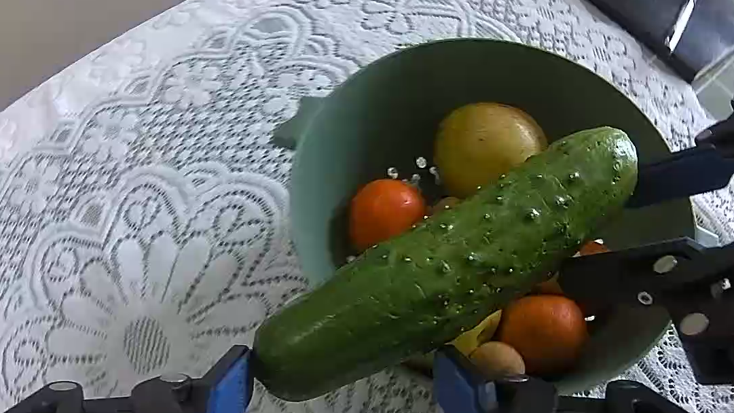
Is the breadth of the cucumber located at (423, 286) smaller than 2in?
yes
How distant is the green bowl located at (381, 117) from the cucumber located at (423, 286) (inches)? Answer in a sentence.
The 3D distance between the cucumber located at (423, 286) and the green bowl located at (381, 117) comes to 6.4in.
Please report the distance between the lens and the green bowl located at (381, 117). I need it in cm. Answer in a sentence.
Looking through the camera, the green bowl located at (381, 117) is about 27.8cm away.
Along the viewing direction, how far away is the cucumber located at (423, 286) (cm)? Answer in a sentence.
Seen from the camera, the cucumber located at (423, 286) lies at a depth of 13.5cm.
